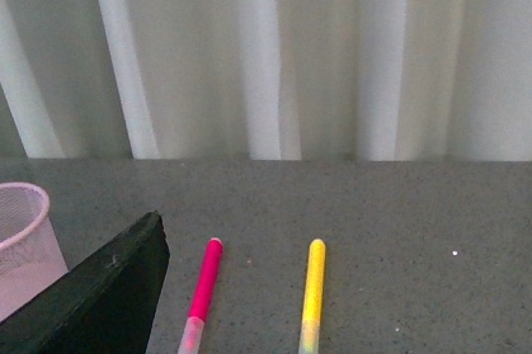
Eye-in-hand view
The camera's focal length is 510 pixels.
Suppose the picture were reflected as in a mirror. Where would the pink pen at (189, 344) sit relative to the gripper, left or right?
Right.
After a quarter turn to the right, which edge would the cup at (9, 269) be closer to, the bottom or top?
Top.
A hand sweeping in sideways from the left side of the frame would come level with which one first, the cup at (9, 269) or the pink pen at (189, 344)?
The cup.
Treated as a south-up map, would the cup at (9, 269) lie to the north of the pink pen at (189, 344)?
No.
